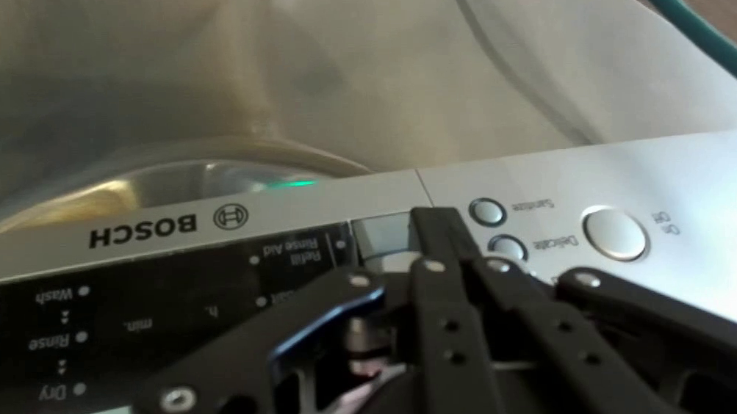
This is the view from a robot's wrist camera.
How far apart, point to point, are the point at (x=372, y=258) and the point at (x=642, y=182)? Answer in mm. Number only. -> 113
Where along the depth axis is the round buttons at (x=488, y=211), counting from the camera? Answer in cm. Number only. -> 19.4
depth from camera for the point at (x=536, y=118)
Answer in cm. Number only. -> 26.4
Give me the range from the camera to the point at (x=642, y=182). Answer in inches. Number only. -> 8.4
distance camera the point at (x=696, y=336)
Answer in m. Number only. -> 0.106
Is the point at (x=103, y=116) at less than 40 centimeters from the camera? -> Yes
